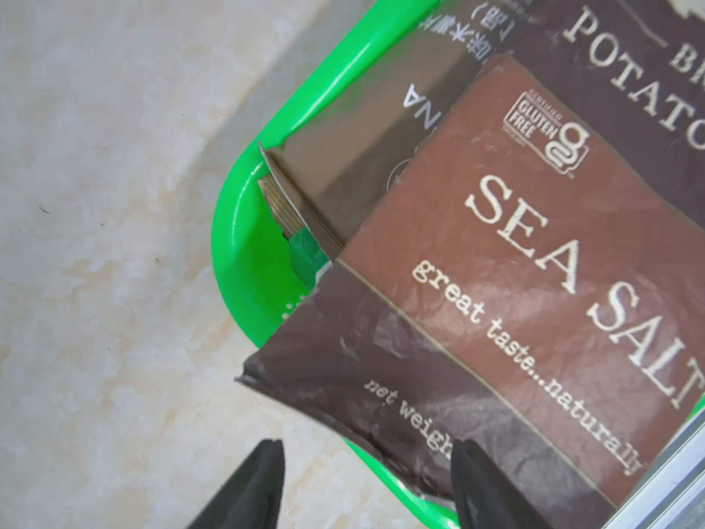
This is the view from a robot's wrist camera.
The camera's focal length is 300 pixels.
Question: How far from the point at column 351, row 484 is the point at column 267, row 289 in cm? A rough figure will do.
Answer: 20

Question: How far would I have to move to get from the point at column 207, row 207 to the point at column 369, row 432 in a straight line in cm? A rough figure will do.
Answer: 22

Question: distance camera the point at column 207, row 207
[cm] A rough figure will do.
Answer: 25

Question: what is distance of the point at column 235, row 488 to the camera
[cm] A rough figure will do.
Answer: 7

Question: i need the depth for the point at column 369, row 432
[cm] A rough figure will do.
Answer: 11

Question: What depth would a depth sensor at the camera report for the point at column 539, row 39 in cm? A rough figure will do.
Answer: 13

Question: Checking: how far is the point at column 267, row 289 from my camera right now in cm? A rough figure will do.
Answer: 17

